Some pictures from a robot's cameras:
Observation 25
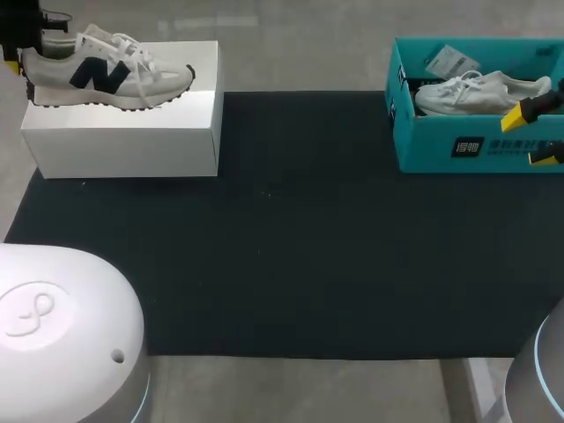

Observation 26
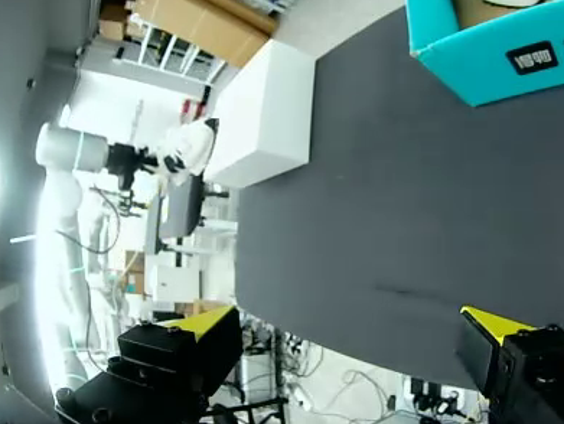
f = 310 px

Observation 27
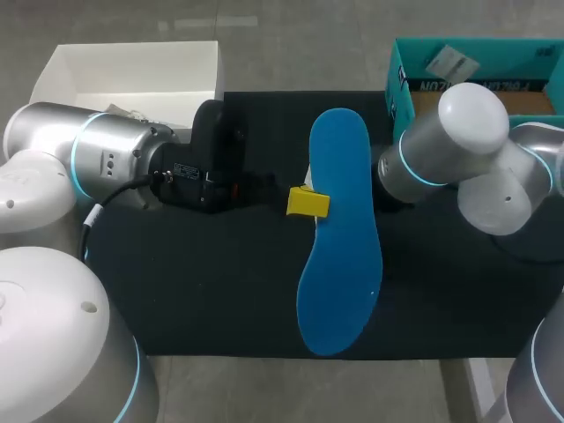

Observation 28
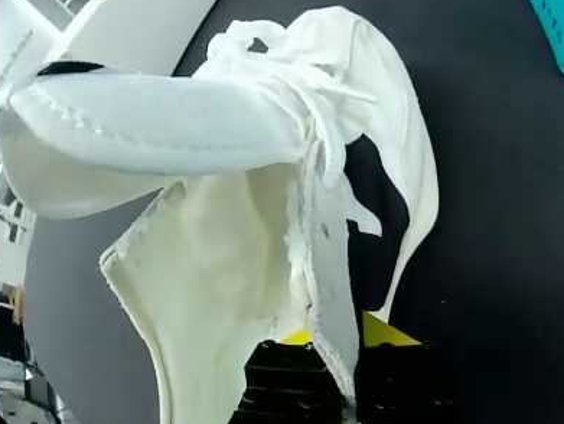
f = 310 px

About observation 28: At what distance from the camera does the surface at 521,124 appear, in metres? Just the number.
0.14
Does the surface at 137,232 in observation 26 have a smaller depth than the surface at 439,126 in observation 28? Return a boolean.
False
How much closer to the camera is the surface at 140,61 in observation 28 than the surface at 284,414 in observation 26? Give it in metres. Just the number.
1.66
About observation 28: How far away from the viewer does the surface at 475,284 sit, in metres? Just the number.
0.13
